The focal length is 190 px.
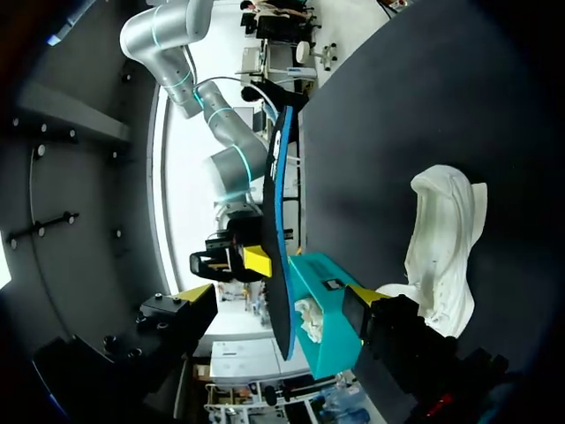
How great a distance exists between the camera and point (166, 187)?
2803 mm

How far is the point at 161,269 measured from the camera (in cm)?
261.3

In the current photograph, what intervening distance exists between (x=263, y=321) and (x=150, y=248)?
2.389 meters

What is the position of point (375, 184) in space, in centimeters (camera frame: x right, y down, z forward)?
(21.8, -7.5, 38.7)

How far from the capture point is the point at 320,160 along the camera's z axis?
684 mm

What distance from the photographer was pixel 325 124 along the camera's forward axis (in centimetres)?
61.2

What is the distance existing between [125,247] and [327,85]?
11.683ft

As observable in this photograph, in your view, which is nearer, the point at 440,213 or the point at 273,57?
the point at 440,213

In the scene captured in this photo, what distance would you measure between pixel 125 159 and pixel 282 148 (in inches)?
137.48

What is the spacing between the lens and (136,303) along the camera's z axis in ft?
7.750

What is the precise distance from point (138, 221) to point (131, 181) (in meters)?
0.682

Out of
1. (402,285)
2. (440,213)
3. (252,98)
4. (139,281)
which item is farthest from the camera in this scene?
(139,281)

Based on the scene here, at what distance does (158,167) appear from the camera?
249.9 centimetres

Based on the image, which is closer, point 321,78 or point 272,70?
point 321,78

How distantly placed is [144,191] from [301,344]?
10.140ft

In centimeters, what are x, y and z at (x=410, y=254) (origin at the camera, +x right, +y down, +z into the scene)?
(15.7, 4.6, 18.3)

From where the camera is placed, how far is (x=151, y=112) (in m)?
2.198

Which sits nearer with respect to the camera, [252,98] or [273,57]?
[252,98]

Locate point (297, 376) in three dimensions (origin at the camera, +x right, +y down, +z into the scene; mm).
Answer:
(247, 2481, 2100)

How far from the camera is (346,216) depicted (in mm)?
532

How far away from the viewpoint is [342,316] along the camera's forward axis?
0.368m

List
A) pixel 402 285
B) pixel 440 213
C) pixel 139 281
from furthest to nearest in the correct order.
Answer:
pixel 139 281 → pixel 440 213 → pixel 402 285

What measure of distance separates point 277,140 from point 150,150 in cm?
320.3
